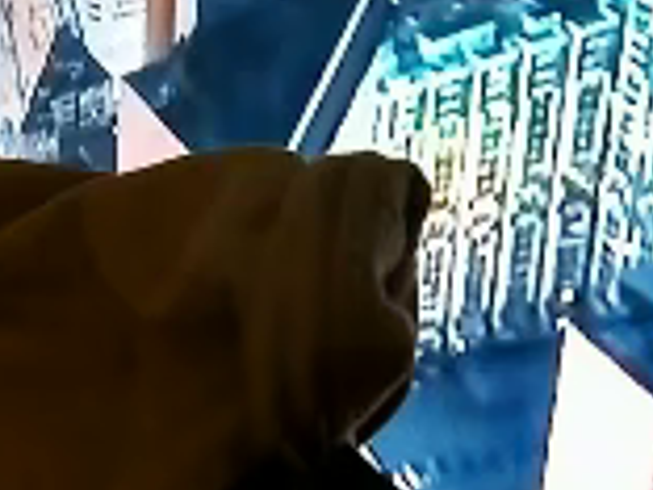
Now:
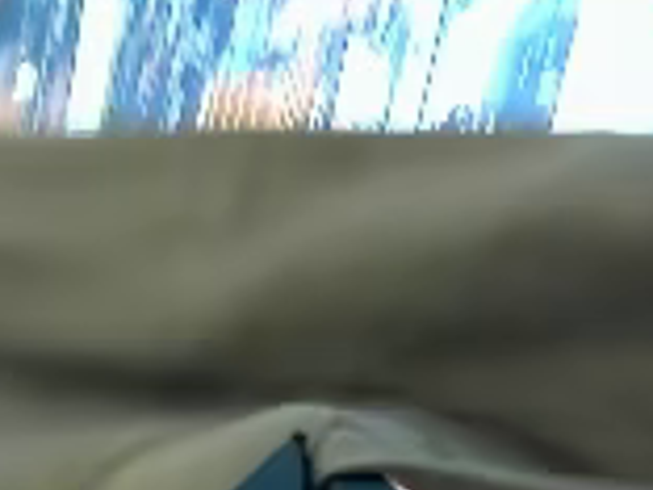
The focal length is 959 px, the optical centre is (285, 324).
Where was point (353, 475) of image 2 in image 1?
on the gripper
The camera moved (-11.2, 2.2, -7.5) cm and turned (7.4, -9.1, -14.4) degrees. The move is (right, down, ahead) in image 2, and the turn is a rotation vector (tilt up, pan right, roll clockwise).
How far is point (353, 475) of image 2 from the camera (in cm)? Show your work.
Same point in image 1: it moves with the camera, so can't triangulate
Depth by eye ≈ 14.4 cm
